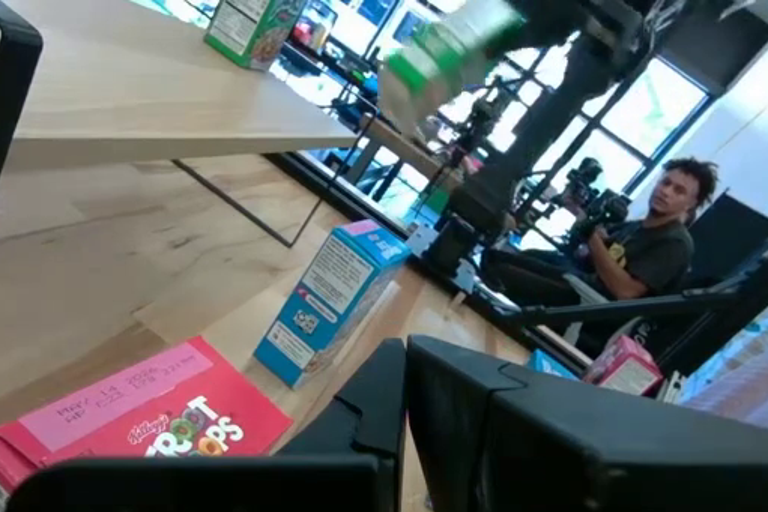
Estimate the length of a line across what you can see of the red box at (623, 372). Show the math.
Actual size ≈ 6.3 cm
Edge pixels: (601, 354), (645, 390)
Size in pixels = √((645 - 601)² + (390 - 354)²) = 57 px
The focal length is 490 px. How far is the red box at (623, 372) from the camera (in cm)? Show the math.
Distance = focal length · actual size / size in pixels = 490 · 6.3 / 57 = 54.2 cm
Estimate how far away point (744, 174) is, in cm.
343.3
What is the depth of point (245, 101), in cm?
34.3
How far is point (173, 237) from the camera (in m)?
0.44
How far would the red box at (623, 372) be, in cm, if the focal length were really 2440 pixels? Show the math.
Distance = focal length · actual size / size in pixels = 2440 · 6.3 / 57 = 269.7 cm
